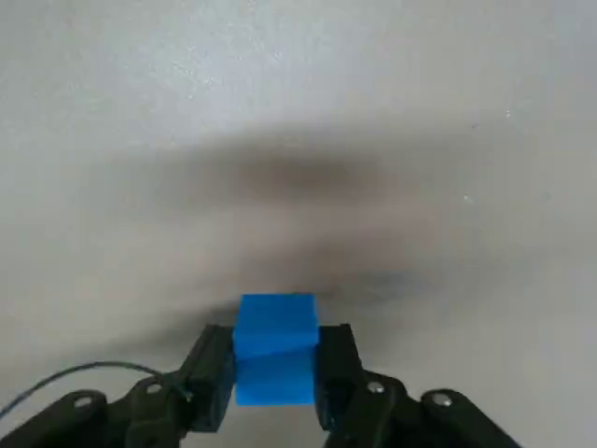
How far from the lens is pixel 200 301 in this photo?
17.4cm

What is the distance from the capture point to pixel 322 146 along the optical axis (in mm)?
155

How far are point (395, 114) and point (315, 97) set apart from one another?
35mm

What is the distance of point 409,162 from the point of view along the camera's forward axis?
0.520ft

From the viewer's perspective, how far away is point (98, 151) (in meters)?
0.152

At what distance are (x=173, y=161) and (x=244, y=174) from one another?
0.031 meters

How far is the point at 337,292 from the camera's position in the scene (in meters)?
0.176

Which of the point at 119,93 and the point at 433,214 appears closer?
the point at 119,93

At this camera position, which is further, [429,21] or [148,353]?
[148,353]

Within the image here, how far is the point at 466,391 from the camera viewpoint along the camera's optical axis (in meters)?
0.197

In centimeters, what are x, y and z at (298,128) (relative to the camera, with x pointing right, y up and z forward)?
(-0.1, 4.2, 15.2)

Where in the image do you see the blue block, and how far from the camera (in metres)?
[275, 350], 0.126 metres

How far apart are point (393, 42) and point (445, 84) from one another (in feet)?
0.092

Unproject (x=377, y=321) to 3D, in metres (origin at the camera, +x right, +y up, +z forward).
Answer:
(0.038, -0.047, 0.182)

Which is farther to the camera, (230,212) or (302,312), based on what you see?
(230,212)

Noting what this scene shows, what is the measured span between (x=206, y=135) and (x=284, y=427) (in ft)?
0.524

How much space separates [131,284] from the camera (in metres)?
0.170

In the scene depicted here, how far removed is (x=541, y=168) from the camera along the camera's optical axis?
0.531ft
